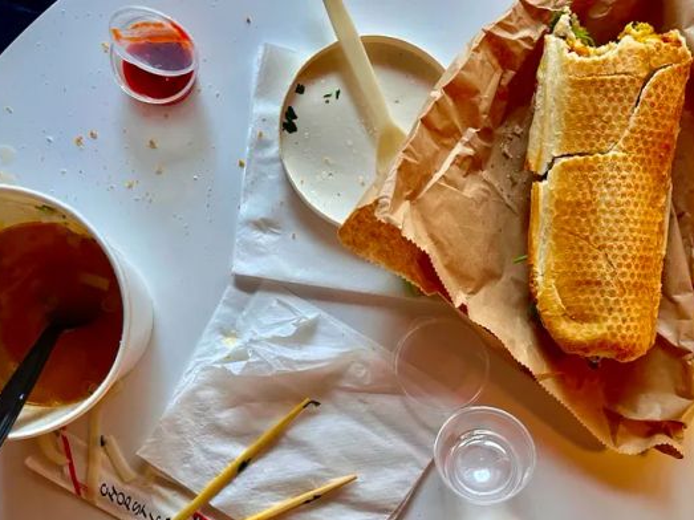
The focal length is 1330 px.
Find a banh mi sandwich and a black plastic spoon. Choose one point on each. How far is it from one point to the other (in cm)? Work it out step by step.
Banh mi sandwich: at (603, 183), depth ≈ 75.7 cm
Black plastic spoon: at (23, 385), depth ≈ 73.6 cm
Offset across the image ≈ 34.3 cm
Depth offset = 75.7 − 73.6 = 2.1 cm
Straight-line distance = √(offset across the image² + depth offset²) = √(34.3² + 2.1²) = 34.4 cm
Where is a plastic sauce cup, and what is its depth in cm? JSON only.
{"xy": [151, 56], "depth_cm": 80.5}
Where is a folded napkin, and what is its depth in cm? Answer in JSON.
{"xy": [315, 445], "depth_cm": 80.6}
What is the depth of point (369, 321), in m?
0.815
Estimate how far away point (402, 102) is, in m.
0.813
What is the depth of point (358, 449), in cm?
80.5
